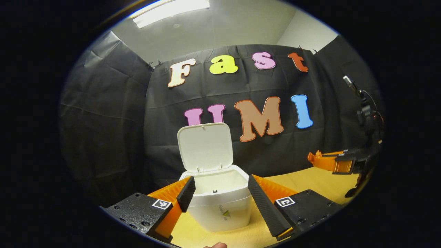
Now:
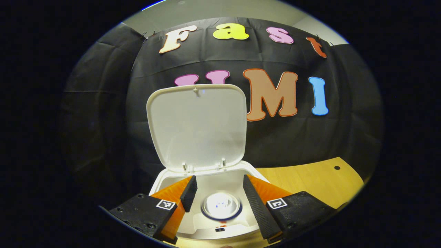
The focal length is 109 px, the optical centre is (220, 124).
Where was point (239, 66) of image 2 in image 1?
[232, 99]
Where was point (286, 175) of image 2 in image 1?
[280, 181]
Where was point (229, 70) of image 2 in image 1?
[225, 103]
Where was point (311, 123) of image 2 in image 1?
[298, 136]
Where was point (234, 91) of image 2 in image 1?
[224, 126]
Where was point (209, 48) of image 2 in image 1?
[208, 84]
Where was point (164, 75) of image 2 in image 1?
[175, 108]
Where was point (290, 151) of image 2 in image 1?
[282, 162]
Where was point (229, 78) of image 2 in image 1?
[225, 110]
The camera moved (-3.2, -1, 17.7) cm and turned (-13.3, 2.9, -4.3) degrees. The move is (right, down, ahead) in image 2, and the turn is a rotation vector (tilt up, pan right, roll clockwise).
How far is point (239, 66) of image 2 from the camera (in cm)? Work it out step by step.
In image 1: (232, 99)
Lens distortion: too large to triangulate
Depth ≈ 49.2 cm
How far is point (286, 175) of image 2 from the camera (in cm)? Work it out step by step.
In image 1: (280, 181)
Lens distortion: too large to triangulate
Depth ≈ 44.2 cm
